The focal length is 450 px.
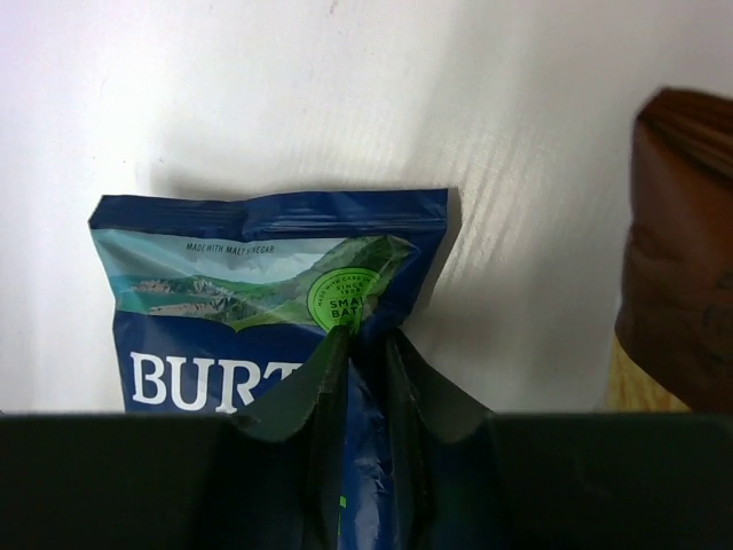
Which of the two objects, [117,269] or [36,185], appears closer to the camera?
[117,269]

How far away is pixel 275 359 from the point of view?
14.8 cm

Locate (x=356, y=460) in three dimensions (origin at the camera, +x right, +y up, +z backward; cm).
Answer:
(-0.4, -5.4, -13.3)

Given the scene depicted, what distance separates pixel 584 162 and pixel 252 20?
121 millimetres

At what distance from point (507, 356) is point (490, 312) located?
0.048 ft

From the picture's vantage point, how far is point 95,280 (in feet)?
0.768

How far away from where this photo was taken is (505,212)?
127 mm

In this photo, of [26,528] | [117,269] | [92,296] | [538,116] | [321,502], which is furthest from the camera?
[92,296]

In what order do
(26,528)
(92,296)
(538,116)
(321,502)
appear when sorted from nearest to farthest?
(26,528) < (321,502) < (538,116) < (92,296)

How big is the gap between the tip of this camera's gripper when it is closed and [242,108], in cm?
9.6

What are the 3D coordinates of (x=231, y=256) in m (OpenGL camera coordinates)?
(-0.046, 0.008, -0.147)

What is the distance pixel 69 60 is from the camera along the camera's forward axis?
0.684 feet

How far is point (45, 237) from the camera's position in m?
0.251

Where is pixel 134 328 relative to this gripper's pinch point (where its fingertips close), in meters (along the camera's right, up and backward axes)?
(-0.083, 0.002, -0.011)

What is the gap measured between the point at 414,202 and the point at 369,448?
0.075m

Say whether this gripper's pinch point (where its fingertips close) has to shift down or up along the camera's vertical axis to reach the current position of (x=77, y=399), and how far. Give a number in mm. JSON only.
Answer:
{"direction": "down", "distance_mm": 53}

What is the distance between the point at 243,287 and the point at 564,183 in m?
0.101

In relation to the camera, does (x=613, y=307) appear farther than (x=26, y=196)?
No

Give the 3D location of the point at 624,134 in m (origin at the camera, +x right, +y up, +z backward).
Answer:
(0.063, 0.036, -0.110)

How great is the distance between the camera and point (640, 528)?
0.029m

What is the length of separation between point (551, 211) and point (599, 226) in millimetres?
13

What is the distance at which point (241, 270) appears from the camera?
14.6 centimetres

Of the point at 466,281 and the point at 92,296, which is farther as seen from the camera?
the point at 92,296

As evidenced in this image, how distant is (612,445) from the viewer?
0.032 metres

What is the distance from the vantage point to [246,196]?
17.2 cm

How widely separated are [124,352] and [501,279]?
134 millimetres

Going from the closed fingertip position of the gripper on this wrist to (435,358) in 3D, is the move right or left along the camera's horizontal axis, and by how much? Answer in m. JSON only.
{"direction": "right", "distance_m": 0.023}
